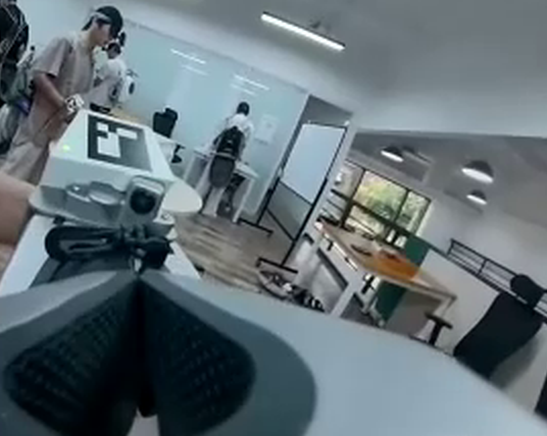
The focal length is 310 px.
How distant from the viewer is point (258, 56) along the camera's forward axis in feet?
13.449

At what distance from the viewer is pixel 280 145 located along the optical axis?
4.429m

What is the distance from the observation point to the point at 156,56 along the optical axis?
3580 mm

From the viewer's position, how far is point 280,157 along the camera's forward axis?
14.647 ft

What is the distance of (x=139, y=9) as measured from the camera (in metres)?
3.405

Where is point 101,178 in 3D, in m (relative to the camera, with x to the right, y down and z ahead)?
(-0.112, -0.022, 0.183)

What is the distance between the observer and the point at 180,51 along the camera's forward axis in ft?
12.070

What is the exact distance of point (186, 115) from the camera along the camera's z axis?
12.722ft

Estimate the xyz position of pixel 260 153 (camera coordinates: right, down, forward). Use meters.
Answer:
(-0.160, -0.878, 4.352)

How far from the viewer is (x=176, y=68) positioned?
12.170 feet

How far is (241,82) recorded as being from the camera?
405.6 cm
